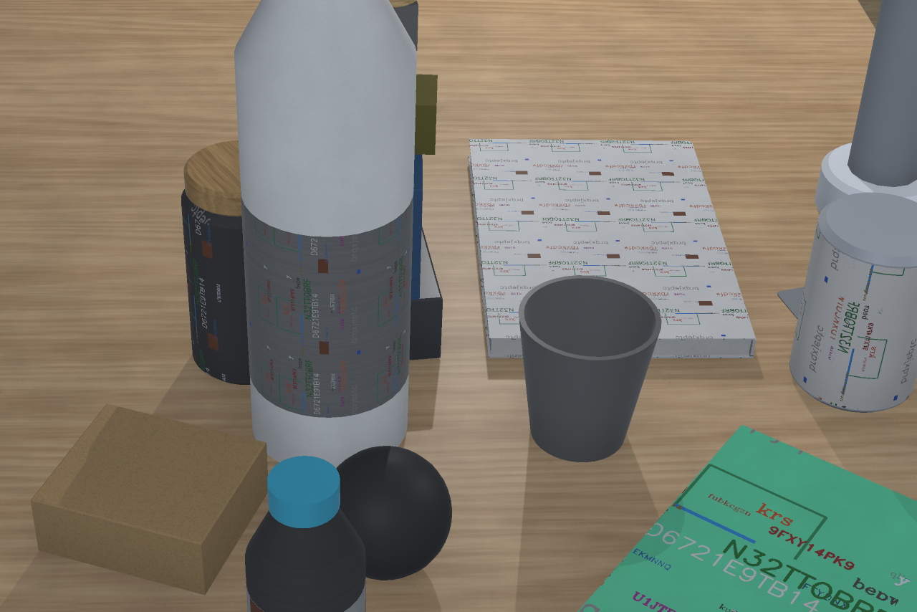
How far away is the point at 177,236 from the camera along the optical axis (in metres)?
1.057

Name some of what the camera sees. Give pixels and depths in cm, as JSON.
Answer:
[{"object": "cup", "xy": [582, 388], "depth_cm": 84.9}, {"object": "ball", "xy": [395, 509], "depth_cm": 77.1}]

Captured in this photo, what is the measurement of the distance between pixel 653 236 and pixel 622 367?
227mm

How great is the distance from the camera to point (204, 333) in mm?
914

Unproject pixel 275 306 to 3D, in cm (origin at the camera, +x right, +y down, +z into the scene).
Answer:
(-9.3, 0.0, 81.7)

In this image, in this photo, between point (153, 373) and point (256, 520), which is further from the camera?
point (153, 373)

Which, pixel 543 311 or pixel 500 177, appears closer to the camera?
pixel 543 311

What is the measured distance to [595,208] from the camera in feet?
3.529

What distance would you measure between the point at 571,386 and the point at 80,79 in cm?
55.7

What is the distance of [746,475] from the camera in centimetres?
84.5

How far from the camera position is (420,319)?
3.086 feet

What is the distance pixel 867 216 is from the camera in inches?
35.52

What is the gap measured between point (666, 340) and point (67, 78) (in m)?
0.535

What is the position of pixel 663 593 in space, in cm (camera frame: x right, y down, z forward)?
(9.9, 13.9, 77.3)

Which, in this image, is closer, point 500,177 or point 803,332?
point 803,332

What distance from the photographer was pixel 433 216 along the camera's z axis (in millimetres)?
1089

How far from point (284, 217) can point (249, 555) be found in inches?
7.12

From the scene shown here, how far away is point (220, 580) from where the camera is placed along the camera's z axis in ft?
2.648
